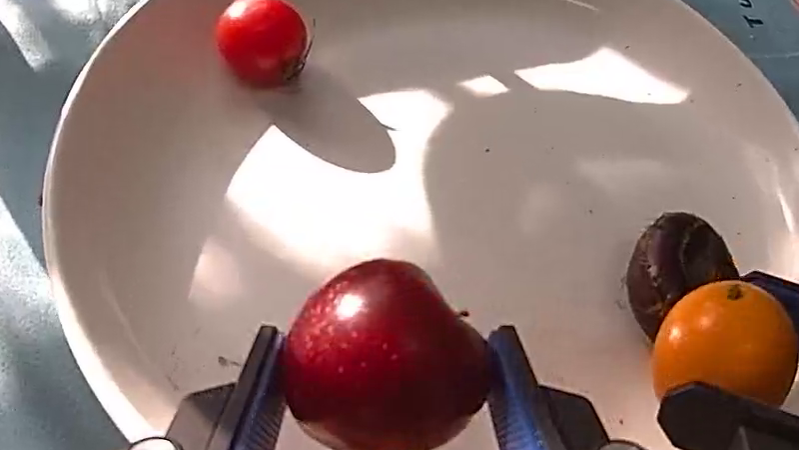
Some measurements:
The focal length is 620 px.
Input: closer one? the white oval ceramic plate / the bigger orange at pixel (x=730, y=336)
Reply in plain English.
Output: The bigger orange is the nearer one.
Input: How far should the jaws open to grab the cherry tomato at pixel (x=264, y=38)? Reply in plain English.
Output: 1.3 inches or so.
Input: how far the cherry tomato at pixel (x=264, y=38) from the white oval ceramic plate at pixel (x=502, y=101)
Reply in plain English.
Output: The distance is about 3.5 inches.
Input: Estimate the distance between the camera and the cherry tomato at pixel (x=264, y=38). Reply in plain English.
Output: The camera is 7.8 inches from the cherry tomato at pixel (x=264, y=38).
